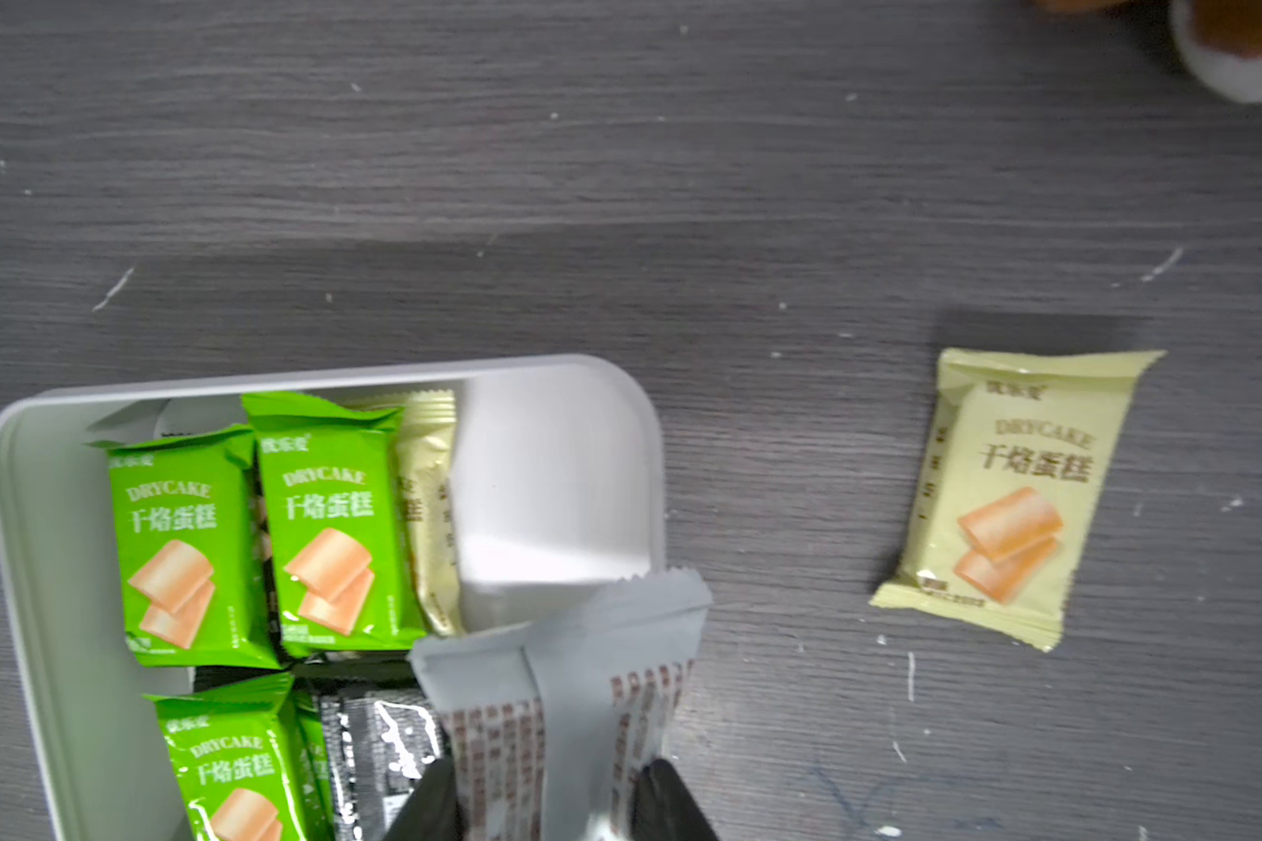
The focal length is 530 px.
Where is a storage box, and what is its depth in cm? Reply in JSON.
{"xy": [558, 440], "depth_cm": 18.4}
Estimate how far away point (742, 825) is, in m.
0.199
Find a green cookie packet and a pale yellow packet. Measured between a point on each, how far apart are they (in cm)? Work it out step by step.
Green cookie packet: at (183, 483), depth ≈ 16.5 cm
Pale yellow packet: at (1029, 413), depth ≈ 15.2 cm
Gap across the image ≈ 25.1 cm
Depth gap = 16.5 − 15.2 = 1.3 cm
Straight-line distance = √(gap across the image² + depth gap²) = √(25.1² + 1.3²) = 25.1 cm
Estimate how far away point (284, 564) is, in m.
0.166
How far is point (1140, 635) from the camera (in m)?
0.171
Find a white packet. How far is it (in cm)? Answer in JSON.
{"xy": [532, 671], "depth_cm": 7.3}
